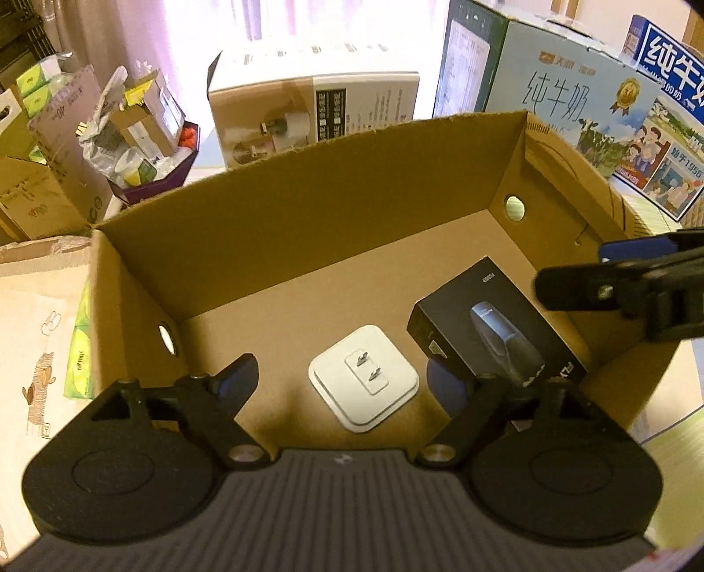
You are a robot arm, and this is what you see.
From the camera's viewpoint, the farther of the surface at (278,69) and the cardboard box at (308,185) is the surface at (278,69).
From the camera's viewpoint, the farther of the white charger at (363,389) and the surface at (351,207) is the surface at (351,207).
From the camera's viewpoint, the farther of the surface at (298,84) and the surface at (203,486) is the surface at (298,84).
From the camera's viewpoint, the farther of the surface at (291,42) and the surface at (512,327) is the surface at (291,42).
